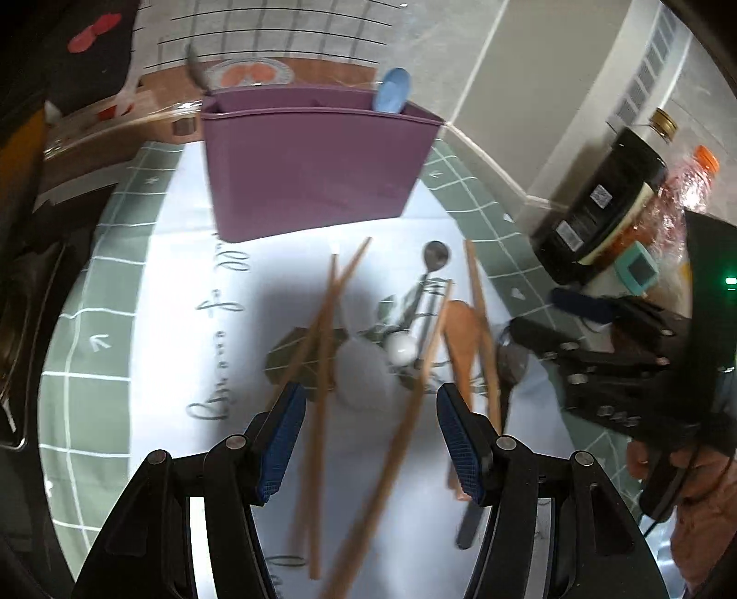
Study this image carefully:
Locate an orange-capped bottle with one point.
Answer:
[700, 161]

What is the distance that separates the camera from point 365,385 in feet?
0.546

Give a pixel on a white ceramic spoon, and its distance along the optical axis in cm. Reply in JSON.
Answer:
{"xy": [364, 373], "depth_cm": 17.1}

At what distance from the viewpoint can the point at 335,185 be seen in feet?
0.666

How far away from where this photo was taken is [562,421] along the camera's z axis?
0.183 meters

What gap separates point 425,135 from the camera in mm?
195

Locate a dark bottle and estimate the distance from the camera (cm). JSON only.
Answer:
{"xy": [599, 198], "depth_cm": 21.1}

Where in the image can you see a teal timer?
[638, 267]

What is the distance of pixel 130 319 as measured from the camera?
0.139 metres

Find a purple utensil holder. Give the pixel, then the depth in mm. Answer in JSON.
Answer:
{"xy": [313, 171], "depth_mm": 182}

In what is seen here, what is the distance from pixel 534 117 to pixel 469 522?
403 millimetres

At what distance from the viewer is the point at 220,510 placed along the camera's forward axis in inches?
1.86

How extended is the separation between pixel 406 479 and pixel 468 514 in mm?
49

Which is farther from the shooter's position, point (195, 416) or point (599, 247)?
point (599, 247)

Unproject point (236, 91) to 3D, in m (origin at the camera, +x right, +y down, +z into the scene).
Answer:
(-0.105, -0.173, 0.155)

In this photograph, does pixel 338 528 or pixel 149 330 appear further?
pixel 149 330

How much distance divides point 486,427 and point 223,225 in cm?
20.7

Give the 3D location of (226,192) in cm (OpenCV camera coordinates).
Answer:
(-9.6, -8.0, 16.2)

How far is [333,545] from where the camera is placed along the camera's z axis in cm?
10.9

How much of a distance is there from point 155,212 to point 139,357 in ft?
0.472

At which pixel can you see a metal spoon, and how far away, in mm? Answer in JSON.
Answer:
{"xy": [435, 256], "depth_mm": 251}

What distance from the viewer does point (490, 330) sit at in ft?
0.719

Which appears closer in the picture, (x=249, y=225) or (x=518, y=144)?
(x=249, y=225)
